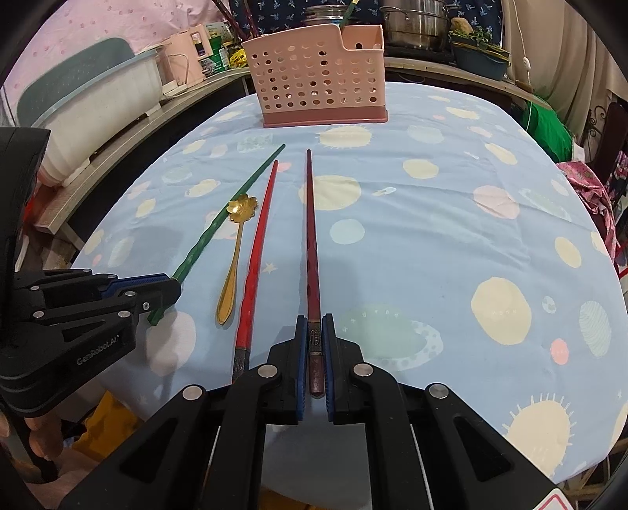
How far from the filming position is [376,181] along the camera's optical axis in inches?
7.92

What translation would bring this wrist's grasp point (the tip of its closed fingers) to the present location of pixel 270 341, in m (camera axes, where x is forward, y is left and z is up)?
(0.002, 0.027, -0.007)

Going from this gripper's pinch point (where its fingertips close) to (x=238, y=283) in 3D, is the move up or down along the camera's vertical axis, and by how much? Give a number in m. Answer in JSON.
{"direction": "up", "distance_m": 0.023}

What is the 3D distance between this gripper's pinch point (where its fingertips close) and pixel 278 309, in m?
0.029

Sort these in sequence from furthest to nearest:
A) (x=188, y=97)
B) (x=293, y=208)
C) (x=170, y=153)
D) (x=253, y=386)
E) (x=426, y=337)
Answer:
(x=188, y=97) > (x=170, y=153) > (x=293, y=208) > (x=426, y=337) > (x=253, y=386)

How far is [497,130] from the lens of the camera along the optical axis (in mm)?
255

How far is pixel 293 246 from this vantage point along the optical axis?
0.560 ft

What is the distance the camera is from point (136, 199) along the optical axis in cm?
27.3

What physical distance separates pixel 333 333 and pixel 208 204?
191mm

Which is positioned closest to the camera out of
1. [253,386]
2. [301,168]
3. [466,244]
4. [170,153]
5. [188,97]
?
[253,386]

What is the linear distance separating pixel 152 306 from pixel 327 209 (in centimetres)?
14.5

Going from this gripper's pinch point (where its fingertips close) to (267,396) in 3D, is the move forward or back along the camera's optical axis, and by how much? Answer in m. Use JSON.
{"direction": "back", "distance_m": 0.061}

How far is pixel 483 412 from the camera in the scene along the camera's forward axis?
0.086 m

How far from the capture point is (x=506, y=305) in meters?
0.117

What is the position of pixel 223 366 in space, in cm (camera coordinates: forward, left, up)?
(12.5, 5.4, -6.0)

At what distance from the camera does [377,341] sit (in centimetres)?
12.2

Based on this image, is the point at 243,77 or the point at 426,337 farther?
the point at 243,77

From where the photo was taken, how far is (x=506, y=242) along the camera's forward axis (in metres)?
0.142

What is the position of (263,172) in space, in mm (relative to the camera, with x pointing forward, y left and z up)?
(239, 54, 96)

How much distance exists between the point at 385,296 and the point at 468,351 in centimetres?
5.9

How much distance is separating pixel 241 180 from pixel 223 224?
0.065 meters

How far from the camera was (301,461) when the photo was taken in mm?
89

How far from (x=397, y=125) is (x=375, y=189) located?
14.9cm

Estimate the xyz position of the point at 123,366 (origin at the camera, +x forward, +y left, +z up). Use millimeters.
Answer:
(129, 145, -77)

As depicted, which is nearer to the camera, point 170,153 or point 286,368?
point 286,368

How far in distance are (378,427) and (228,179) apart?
0.260 meters

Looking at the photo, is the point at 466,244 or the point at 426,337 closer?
the point at 426,337
